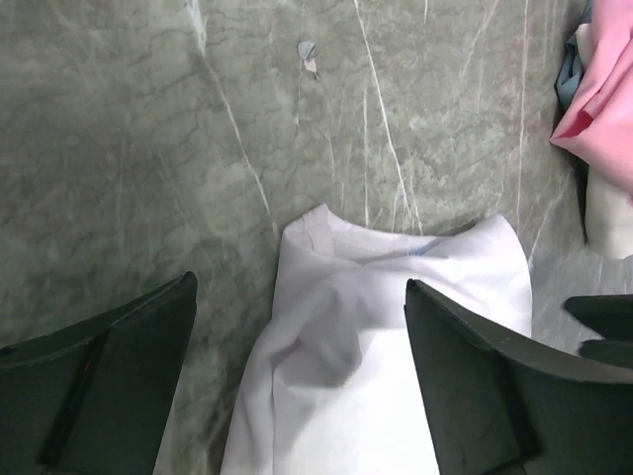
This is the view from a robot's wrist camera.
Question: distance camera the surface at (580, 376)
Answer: That's 5.7 centimetres.

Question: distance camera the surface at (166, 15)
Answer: That's 15.0 centimetres.

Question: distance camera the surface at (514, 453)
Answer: That's 7.0 centimetres.

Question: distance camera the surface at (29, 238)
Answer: That's 12.6 centimetres.

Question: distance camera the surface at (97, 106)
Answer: That's 13.7 centimetres.

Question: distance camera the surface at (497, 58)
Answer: That's 31.4 centimetres.

